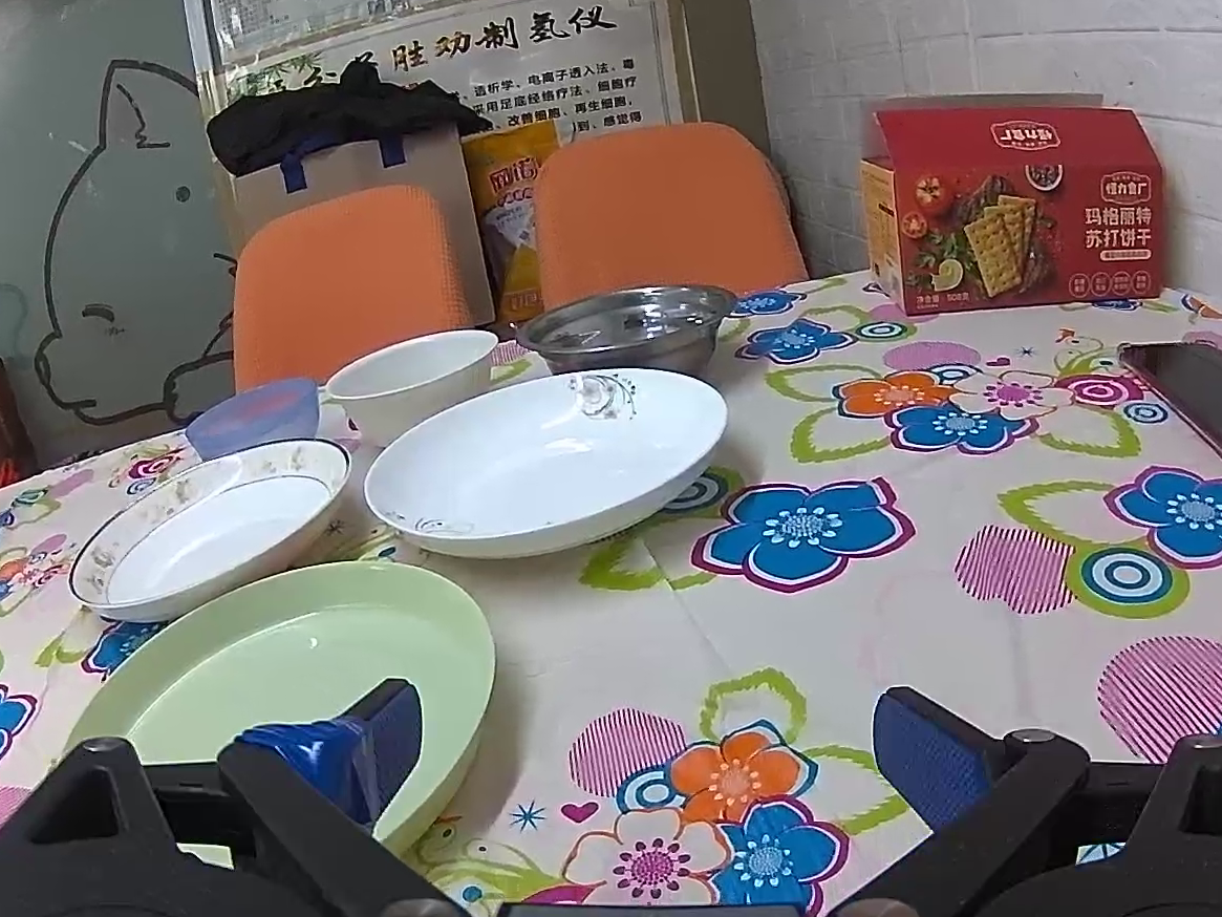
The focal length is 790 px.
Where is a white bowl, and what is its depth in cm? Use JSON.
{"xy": [541, 465], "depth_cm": 42.5}
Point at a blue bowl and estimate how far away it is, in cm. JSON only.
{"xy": [215, 442], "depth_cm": 46.2}
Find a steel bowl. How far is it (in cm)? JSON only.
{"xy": [682, 342], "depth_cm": 45.9}
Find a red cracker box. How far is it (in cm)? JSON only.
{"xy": [984, 205], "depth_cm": 50.8}
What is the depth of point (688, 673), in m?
0.26
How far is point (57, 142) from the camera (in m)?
1.19
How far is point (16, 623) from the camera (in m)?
0.36
